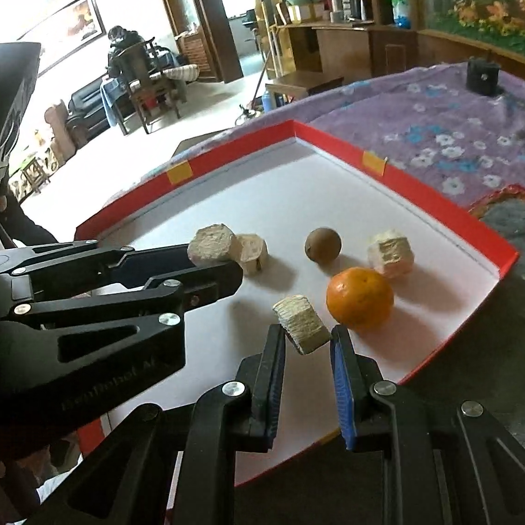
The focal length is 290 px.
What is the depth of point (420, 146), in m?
0.272
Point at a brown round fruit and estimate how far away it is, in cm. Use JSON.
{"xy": [321, 243], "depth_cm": 16.7}
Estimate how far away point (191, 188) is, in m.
0.267
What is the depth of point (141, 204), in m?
0.249
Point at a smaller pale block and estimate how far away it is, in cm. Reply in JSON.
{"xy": [308, 334], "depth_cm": 10.9}
